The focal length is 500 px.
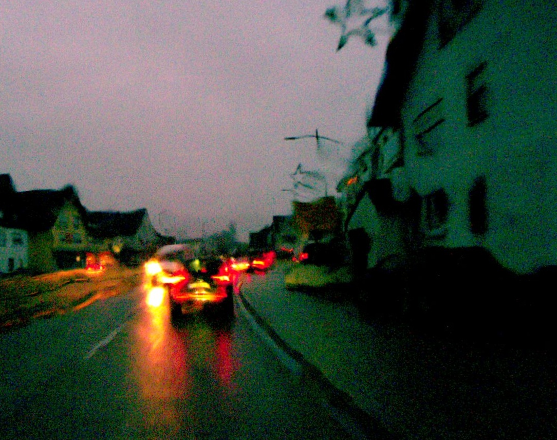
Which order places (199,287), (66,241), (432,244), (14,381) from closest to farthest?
(14,381) → (199,287) → (432,244) → (66,241)

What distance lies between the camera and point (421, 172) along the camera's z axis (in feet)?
61.9

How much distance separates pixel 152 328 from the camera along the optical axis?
1082 centimetres

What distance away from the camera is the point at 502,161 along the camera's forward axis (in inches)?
537

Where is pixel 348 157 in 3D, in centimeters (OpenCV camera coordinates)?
(284, -263, 2339)

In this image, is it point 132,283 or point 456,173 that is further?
point 132,283

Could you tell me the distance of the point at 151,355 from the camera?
25.4 feet

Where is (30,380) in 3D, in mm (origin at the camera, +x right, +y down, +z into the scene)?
(-3277, 2112, 5990)

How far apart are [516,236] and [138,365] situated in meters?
9.70

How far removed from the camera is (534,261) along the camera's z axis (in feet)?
40.8

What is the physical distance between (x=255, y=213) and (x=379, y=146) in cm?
2043

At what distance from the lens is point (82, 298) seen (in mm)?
19405

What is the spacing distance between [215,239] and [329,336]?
16.1ft

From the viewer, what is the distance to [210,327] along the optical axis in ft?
42.0

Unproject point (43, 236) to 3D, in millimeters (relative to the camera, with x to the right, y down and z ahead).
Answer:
(-31168, 2003, 61802)

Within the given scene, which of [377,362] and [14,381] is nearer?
[14,381]

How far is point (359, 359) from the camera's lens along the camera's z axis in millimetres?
7441

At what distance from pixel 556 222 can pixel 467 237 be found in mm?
4030

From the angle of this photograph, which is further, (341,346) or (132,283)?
(132,283)

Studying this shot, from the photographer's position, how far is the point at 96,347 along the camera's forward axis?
27.5 ft

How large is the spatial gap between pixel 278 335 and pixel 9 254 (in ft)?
175

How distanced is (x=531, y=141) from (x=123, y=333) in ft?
31.8

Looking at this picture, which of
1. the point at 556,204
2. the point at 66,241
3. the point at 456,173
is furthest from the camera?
the point at 66,241
